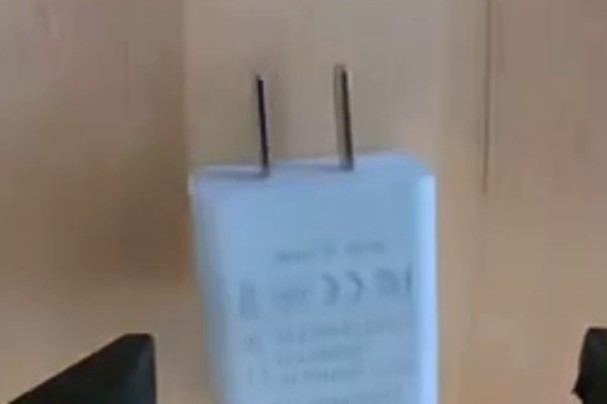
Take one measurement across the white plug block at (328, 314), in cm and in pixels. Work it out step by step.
True size ≈ 3.6 cm
Edges: (205, 326), (438, 305)
Apparent size = √((438 - 205)² + (326 - 305)²) = 234 px
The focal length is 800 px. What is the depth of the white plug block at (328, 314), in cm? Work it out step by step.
Depth = focal length × true size / apparent size = 800 × 3.6 / 234 = 12.3 cm
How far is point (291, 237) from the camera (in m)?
0.12
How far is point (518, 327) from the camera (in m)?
0.16
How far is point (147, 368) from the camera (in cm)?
10.1
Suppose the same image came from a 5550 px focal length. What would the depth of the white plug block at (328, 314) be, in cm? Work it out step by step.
Depth = focal length × true size / apparent size = 5550 × 3.6 / 234 = 85.4 cm
